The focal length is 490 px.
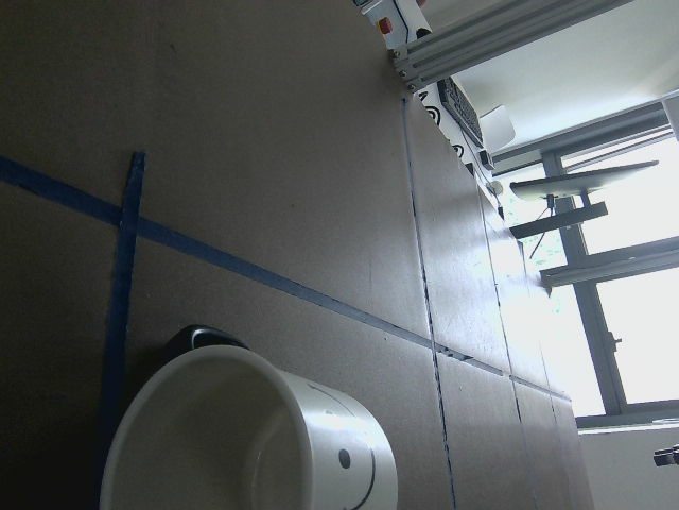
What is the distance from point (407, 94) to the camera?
0.71 metres

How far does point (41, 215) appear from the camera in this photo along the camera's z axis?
7.91 inches

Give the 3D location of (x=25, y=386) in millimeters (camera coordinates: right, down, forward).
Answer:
(-115, 48, 181)

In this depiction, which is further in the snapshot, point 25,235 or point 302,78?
point 302,78

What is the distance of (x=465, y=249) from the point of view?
0.79 meters

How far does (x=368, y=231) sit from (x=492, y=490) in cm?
39.6

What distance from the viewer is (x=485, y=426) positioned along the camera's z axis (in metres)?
0.66

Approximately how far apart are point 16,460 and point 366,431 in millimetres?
135

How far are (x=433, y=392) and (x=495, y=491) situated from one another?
0.714 feet

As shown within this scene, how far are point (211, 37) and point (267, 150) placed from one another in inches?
3.23

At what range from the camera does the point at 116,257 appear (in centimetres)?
22.7

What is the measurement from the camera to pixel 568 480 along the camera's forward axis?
1.12 metres

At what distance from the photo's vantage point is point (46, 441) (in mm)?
182

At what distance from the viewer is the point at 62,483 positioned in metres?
0.18

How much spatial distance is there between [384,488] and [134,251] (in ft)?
0.52

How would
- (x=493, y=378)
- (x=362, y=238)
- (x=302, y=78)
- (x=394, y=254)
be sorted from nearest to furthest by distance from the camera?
(x=302, y=78) → (x=362, y=238) → (x=394, y=254) → (x=493, y=378)

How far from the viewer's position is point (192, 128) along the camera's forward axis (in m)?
0.29

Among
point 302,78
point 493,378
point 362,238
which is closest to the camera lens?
point 302,78

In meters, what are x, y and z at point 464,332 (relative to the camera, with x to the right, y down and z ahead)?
(0.172, 0.104, 0.682)

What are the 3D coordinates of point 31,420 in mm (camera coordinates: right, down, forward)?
(-113, 60, 179)

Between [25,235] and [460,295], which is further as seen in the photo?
[460,295]

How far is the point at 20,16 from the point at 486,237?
0.85m

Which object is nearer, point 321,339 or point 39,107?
point 39,107
